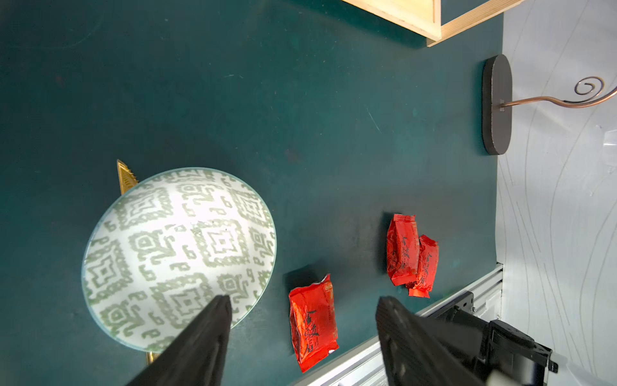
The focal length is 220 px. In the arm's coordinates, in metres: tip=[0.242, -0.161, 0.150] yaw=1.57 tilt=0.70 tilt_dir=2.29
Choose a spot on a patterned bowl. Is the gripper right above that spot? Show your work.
Patterned bowl: pixel (183, 242)
Going straight down, the gripper lands at: (234, 242)
Offset right in the picture ≈ -0.040 m
Offset up in the picture ≈ 0.004 m
Picture right, in the arm's axes = (cos(yaw), sin(yaw)) = (cos(1.57), sin(1.57)) = (0.001, 1.000)
Picture up, in the arm's axes = (-sin(yaw), cos(yaw)) = (-1.000, 0.001)
Move = offset right × picture right + offset up × picture up = -0.040 × (0.001, 1.000) + 0.004 × (-1.000, 0.001) = (-0.004, -0.040) m
Target = tip + move = (0.242, -0.161) + (-0.004, -0.040) = (0.238, -0.201) m
Length of the move = √((-0.004)² + (-0.040)²) = 0.040 m
Lined up (within 0.02 m)? 0.040 ≥ 0.02, so no
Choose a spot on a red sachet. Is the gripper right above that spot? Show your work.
Red sachet: pixel (311, 300)
Going straight down, the gripper lands at: (234, 242)
Offset right in the picture ≈ 0.083 m
Offset up in the picture ≈ -0.073 m
Picture right, in the arm's axes = (cos(yaw), sin(yaw)) = (cos(1.57), sin(1.57)) = (0.001, 1.000)
Picture up, in the arm's axes = (-sin(yaw), cos(yaw)) = (-1.000, 0.001)
Move = offset right × picture right + offset up × picture up = 0.083 × (0.001, 1.000) + (-0.073) × (-1.000, 0.001) = (0.073, 0.083) m
Target = tip + move = (0.242, -0.161) + (0.073, 0.083) = (0.315, -0.078) m
Length of the move = √(0.073² + 0.083²) = 0.111 m
Lined up (within 0.02 m)? 0.111 ≥ 0.02, so no
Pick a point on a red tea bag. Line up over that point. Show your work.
Red tea bag: pixel (421, 286)
Going straight down, the gripper lands at: (234, 242)
Offset right in the picture ≈ 0.295 m
Offset up in the picture ≈ -0.110 m
Picture right, in the arm's axes = (cos(yaw), sin(yaw)) = (cos(1.57), sin(1.57)) = (0.001, 1.000)
Picture up, in the arm's axes = (-sin(yaw), cos(yaw)) = (-1.000, 0.001)
Move = offset right × picture right + offset up × picture up = 0.295 × (0.001, 1.000) + (-0.110) × (-1.000, 0.001) = (0.110, 0.295) m
Target = tip + move = (0.242, -0.161) + (0.110, 0.295) = (0.352, 0.134) m
Length of the move = √(0.110² + 0.295²) = 0.315 m
Lined up before the move (within 0.02 m)? 0.315 ≥ 0.02, so no
